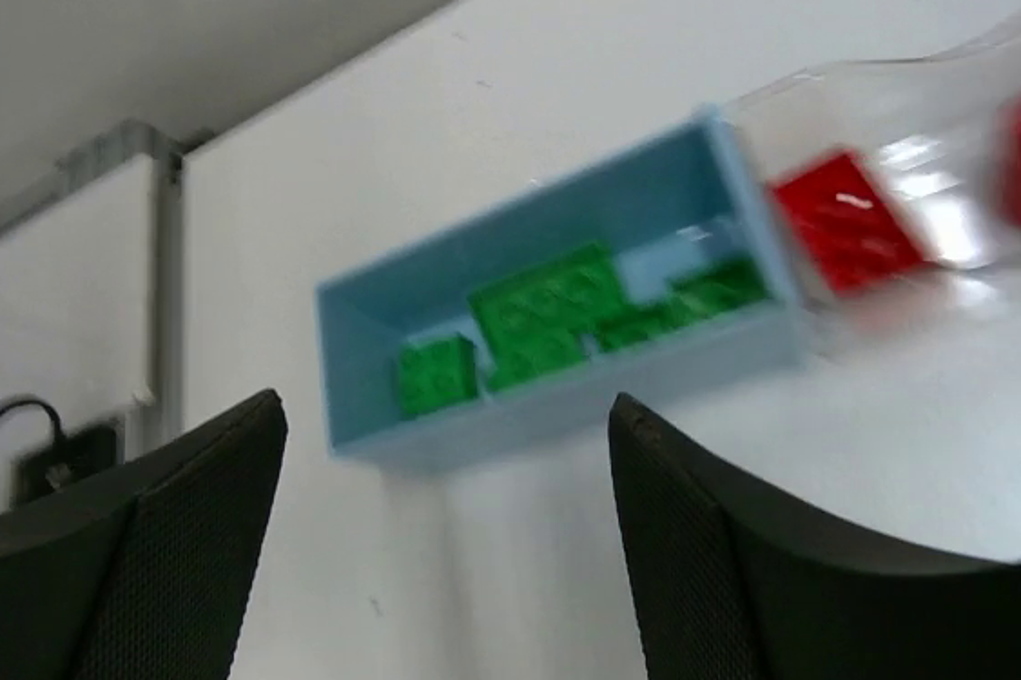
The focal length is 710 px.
1. Longest visible extent of the light blue container near (677, 205)? (in cm) Digits only.
17.0
2. What's the as-the-crow-flies distance from the light blue container near (677, 205) to the red lego near (842, 220)? (in cm) Digits only.
6.0
3. What distance separates the light blue container near (677, 205) from the camera? (in cm) Digits only.
28.1
4. Let me know the depth of the red lego near (842, 220). (in cm) Digits only.
24.9
5. How wide is the red lego near (842, 220) where the fingers would close on it? (in cm) Digits only.
2.9
6. Before I do anything, I need to know how wide the light blue container near (677, 205) is. (in cm) Digits only.
8.9
